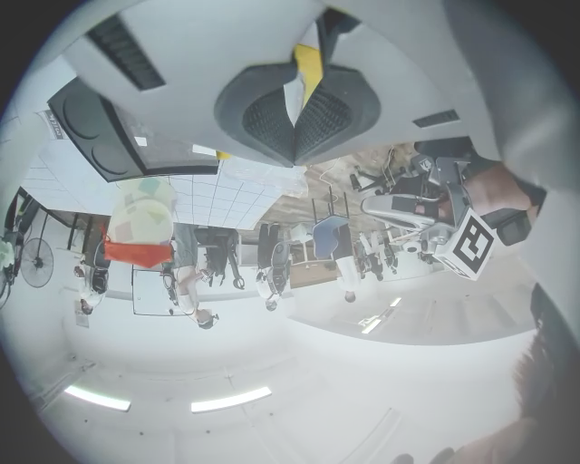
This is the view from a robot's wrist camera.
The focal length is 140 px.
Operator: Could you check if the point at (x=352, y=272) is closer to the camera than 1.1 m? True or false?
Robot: false
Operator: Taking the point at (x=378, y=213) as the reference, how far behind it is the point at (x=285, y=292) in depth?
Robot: approx. 3.59 m
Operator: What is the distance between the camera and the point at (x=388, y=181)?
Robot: approx. 1.22 m
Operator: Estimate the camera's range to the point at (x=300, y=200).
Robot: approx. 1.99 m
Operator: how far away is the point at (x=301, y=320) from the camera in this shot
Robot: approx. 3.07 m
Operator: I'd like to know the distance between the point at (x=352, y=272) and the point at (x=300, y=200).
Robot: approx. 1.69 m
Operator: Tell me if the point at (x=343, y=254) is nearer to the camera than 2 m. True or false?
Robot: false
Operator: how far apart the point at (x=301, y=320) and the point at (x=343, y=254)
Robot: approx. 1.97 m
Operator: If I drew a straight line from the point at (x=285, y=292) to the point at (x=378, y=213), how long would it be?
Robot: approx. 3.99 m
